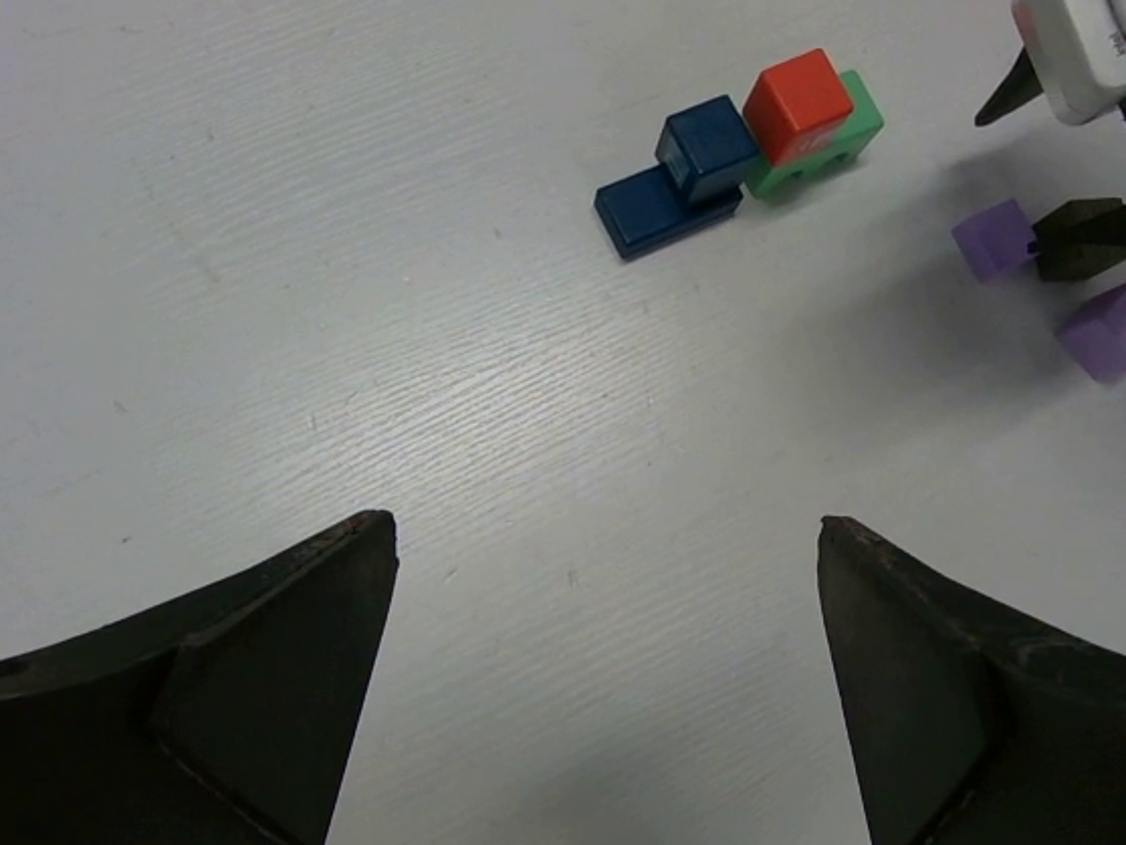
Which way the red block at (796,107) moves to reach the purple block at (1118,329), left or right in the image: right.
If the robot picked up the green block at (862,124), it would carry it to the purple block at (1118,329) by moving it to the right in the frame.
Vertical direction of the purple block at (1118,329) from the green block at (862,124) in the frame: down
